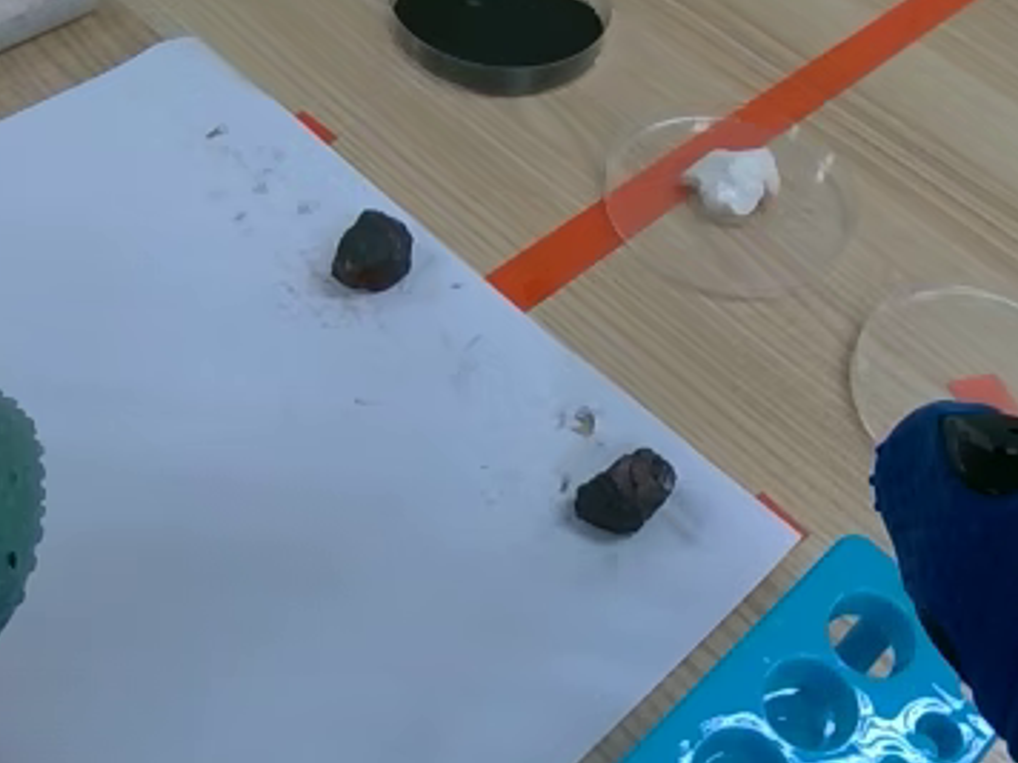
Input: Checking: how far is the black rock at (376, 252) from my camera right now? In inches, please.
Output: 13.9 inches
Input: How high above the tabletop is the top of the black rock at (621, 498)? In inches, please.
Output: 0.8 inches
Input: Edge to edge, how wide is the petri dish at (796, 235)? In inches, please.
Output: 3.6 inches
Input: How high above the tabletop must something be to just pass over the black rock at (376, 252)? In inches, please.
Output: 0.7 inches
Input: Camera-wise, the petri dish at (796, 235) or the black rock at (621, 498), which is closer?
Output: the black rock
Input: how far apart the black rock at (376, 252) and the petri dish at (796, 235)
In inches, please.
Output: 5.9 inches
